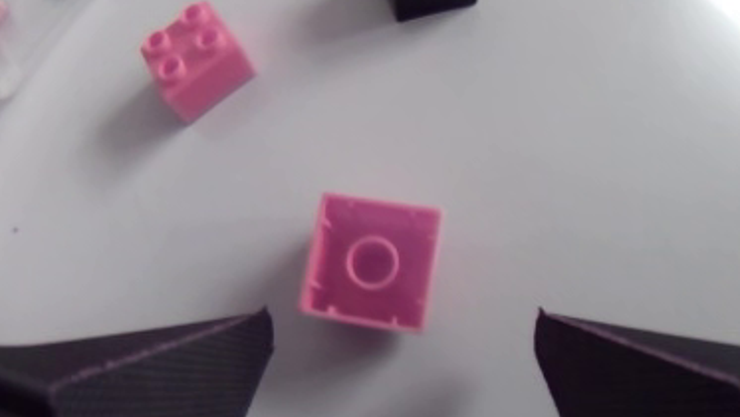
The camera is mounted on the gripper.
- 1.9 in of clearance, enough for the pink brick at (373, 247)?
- yes
